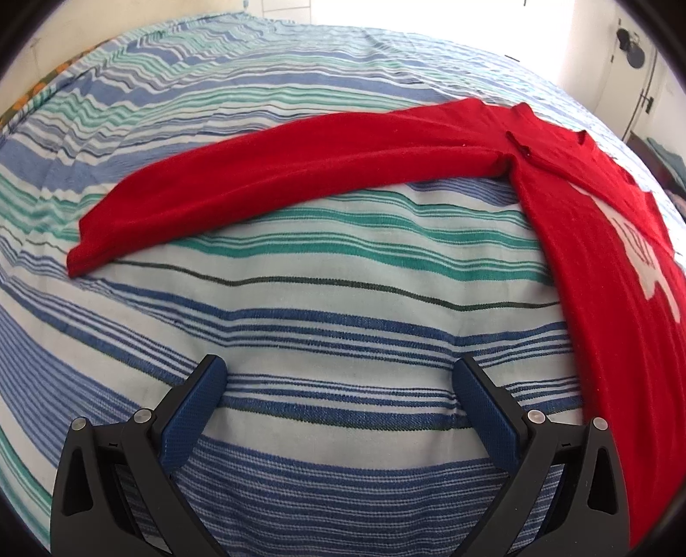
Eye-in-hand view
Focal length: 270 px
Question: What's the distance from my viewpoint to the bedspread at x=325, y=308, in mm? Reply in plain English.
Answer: The z-distance from the camera to the bedspread at x=325, y=308 is 106 mm.

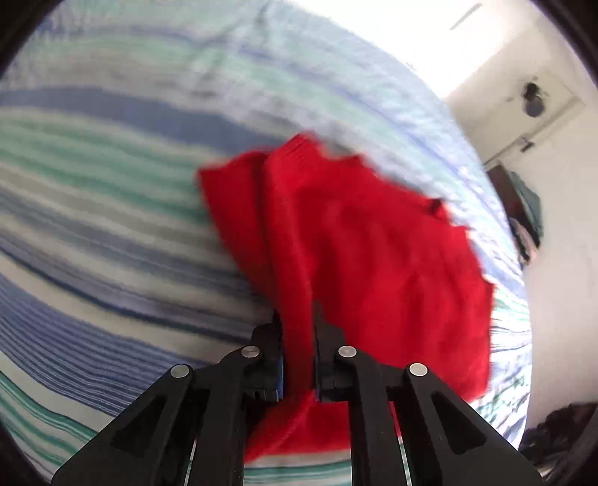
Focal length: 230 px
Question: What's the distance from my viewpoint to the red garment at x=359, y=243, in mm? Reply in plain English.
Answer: The z-distance from the camera to the red garment at x=359, y=243 is 177 mm.

